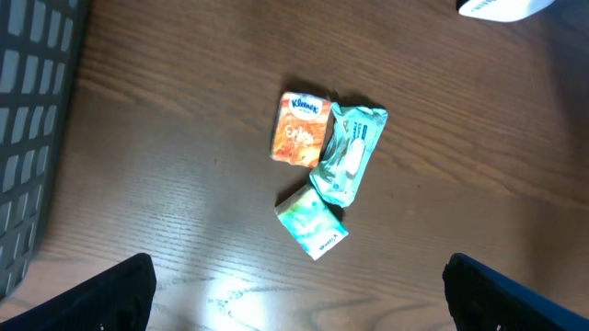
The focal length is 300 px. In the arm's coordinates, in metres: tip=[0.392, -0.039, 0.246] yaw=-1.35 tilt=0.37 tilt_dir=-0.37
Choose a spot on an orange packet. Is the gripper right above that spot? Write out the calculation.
Orange packet: at (304, 109)
Going straight down, the gripper lands at: (249, 162)
Gap right in the picture ≈ 0.054 m
Gap up in the picture ≈ 0.059 m
Picture right, in the arm's axes = (cos(yaw), sin(yaw)) = (cos(-1.35), sin(-1.35)) = (0.219, -0.976)
Picture up, in the arm's axes = (-sin(yaw), cos(yaw)) = (0.976, 0.219)
Move = gap right × picture right + gap up × picture up = 0.054 × (0.219, -0.976) + 0.059 × (0.976, 0.219) = (0.069, -0.040) m
Target = tip + move = (0.392, -0.039) + (0.069, -0.040) = (0.461, -0.079) m
Distance to move = √(0.069² + (-0.040)²) = 0.080 m
Lined up (within 0.02 m)? 0.080 ≥ 0.02, so no
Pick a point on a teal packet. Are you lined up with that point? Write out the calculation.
Teal packet: at (338, 173)
Going straight down, the gripper lands at: (249, 162)
Gap right in the picture ≈ 0.094 m
Gap up in the picture ≈ -0.009 m
Picture right, in the arm's axes = (cos(yaw), sin(yaw)) = (cos(-1.35), sin(-1.35)) = (0.219, -0.976)
Picture up, in the arm's axes = (-sin(yaw), cos(yaw)) = (0.976, 0.219)
Move = gap right × picture right + gap up × picture up = 0.094 × (0.219, -0.976) + (-0.009) × (0.976, 0.219) = (0.012, -0.094) m
Target = tip + move = (0.392, -0.039) + (0.012, -0.094) = (0.404, -0.133) m
Distance to move = √(0.012² + (-0.094)²) = 0.095 m
Lined up (within 0.02 m)? 0.095 ≥ 0.02, so no
